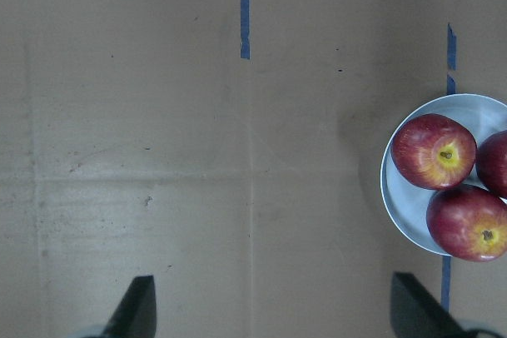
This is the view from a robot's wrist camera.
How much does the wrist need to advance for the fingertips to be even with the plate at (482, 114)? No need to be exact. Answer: 29 cm.
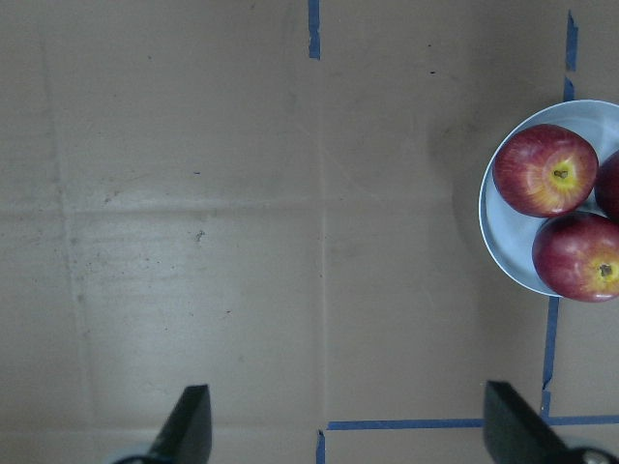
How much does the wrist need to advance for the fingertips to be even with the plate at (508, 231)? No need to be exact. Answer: 28 cm.
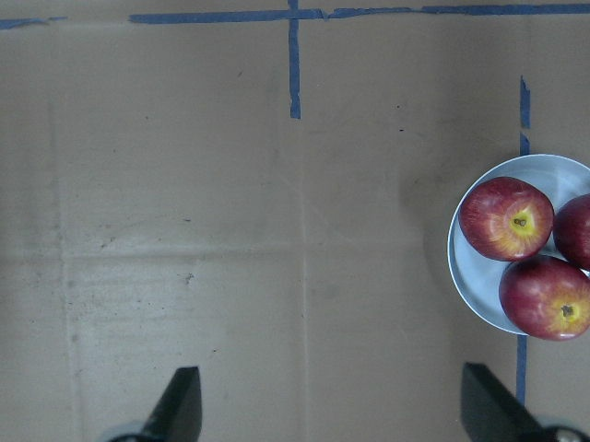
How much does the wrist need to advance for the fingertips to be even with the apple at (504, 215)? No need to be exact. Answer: 22 cm.
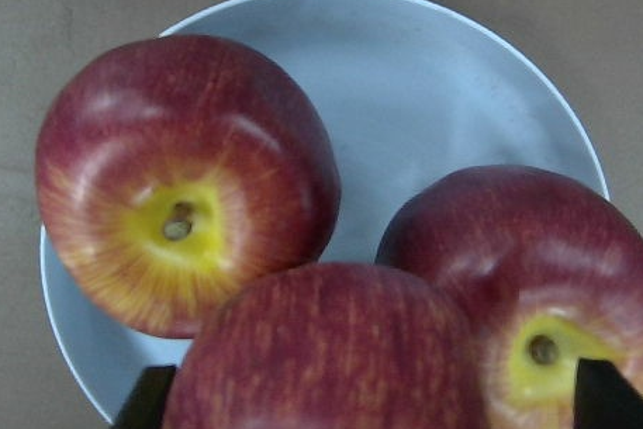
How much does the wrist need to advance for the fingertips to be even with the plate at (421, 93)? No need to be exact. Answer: 5 cm.
